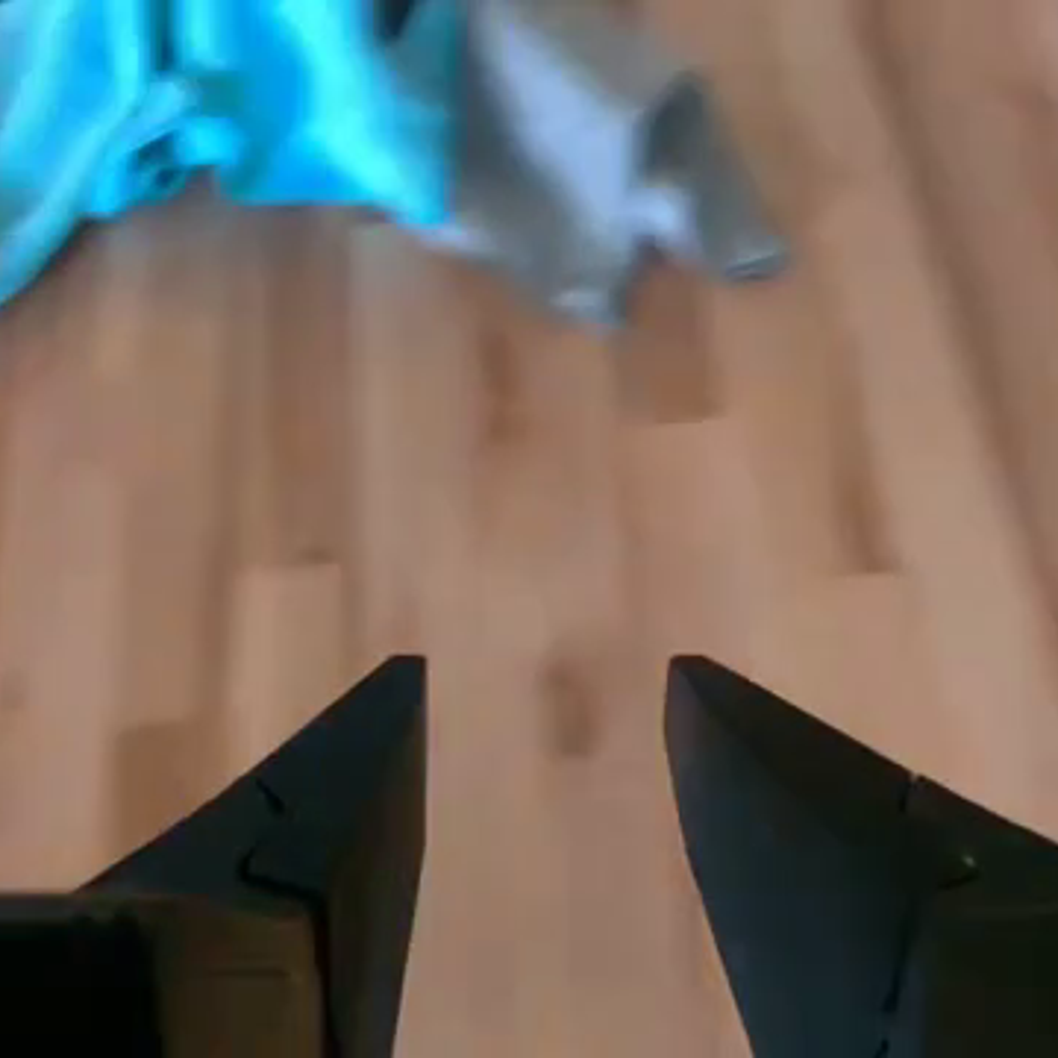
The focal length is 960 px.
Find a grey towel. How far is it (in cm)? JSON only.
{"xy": [601, 174], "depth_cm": 35.3}
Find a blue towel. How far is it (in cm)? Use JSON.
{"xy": [1, 119], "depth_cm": 38.0}
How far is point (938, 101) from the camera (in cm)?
39.3
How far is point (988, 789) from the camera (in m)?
0.293
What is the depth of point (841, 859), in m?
0.067
